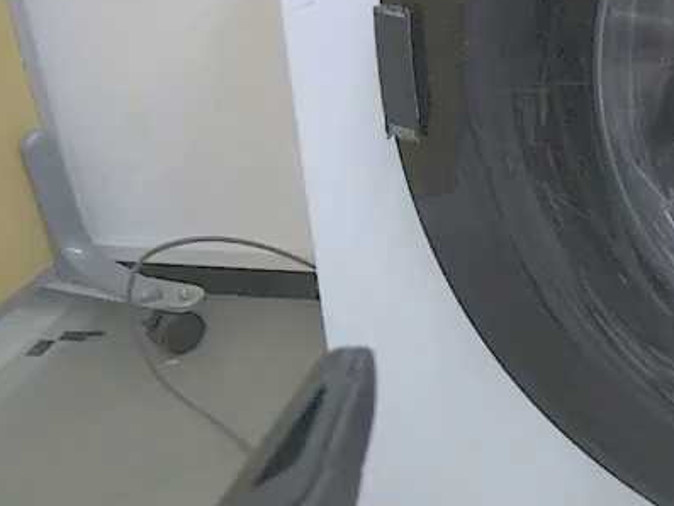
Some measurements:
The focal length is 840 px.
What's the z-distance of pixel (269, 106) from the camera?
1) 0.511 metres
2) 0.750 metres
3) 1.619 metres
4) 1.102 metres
4)
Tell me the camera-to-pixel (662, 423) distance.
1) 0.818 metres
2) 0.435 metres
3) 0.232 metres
2)
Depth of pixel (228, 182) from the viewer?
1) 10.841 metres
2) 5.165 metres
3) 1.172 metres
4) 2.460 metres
3)
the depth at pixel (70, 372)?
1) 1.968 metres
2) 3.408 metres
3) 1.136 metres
3)
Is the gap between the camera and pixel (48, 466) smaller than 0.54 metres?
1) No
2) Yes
1)
